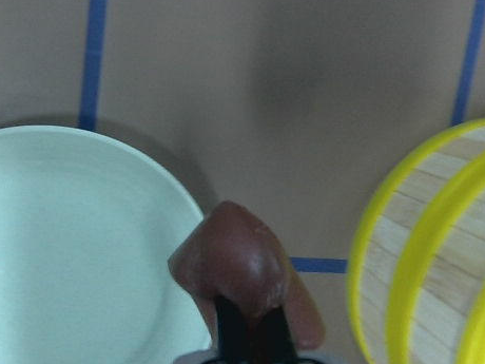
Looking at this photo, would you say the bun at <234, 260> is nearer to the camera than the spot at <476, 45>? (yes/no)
Yes.
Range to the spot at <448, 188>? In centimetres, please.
28.0 cm.
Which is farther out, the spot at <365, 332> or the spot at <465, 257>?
The spot at <365, 332>.
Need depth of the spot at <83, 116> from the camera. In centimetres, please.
27.7 cm.
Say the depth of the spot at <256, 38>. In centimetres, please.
29.3 cm.
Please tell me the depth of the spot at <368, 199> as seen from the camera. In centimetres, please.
33.3 cm.
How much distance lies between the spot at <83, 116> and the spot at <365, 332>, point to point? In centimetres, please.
22.2 cm.
